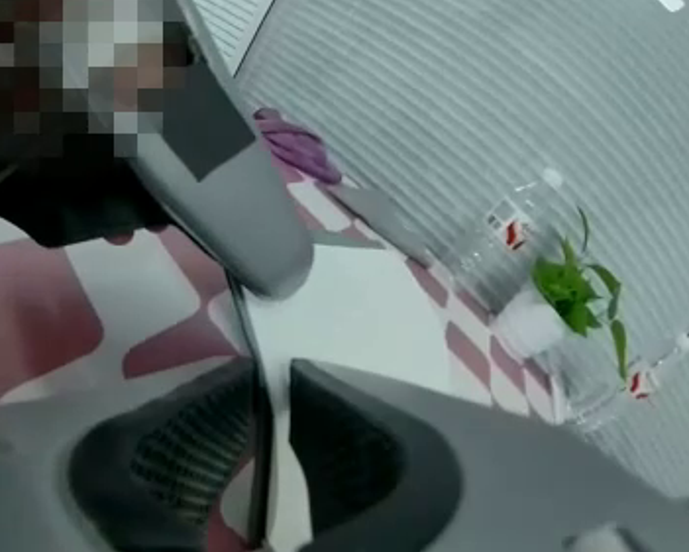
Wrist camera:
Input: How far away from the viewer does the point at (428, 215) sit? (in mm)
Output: 554 mm
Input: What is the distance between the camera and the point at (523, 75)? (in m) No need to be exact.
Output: 0.40 m
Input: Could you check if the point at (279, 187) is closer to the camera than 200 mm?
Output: Yes
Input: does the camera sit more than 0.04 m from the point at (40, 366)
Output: Yes
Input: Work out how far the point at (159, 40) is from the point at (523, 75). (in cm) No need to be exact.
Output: 56 cm
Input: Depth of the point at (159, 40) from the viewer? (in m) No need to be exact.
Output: 0.05 m
